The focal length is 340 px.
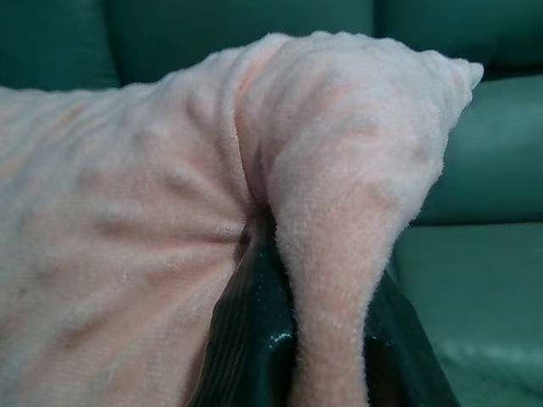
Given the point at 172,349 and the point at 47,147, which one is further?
the point at 47,147

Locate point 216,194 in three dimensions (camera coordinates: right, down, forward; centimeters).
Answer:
(-1.7, -0.2, 10.2)

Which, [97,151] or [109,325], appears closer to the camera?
[109,325]

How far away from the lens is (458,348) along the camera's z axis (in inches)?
18.19

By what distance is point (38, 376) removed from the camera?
79 millimetres

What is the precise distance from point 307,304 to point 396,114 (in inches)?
1.89

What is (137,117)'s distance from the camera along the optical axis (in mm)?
121

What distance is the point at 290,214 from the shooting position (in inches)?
2.59

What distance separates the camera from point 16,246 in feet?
0.317

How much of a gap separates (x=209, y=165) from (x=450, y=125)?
8.7 centimetres

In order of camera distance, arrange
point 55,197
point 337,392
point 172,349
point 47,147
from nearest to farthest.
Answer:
point 337,392
point 172,349
point 55,197
point 47,147

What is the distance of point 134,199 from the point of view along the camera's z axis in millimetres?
99

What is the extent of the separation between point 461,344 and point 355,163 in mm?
504

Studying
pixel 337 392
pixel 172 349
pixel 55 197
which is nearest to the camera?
pixel 337 392

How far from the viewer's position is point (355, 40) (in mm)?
119

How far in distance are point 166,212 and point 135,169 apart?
17mm

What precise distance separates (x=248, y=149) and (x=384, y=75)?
0.042 metres

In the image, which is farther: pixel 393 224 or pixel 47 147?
pixel 47 147

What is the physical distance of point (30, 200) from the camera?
0.349 feet

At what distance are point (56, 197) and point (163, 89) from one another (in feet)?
0.170

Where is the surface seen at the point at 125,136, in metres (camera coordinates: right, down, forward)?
(-0.049, -0.021, 0.115)

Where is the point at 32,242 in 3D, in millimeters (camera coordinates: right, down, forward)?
(-67, 12, 96)

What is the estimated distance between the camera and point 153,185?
10.0cm
